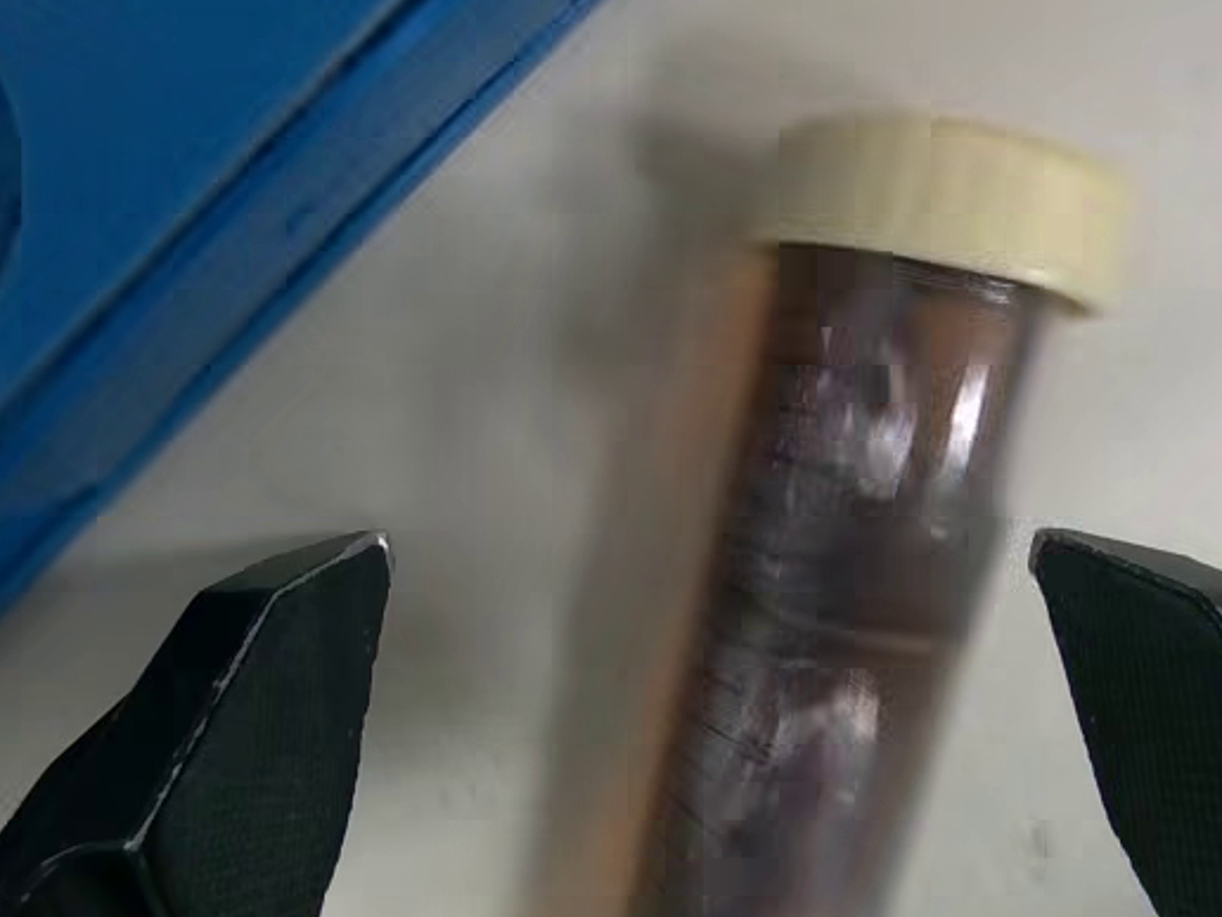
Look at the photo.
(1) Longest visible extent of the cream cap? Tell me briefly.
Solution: Best guess, 1.4 inches.
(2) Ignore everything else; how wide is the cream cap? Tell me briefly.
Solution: 0.5 inches
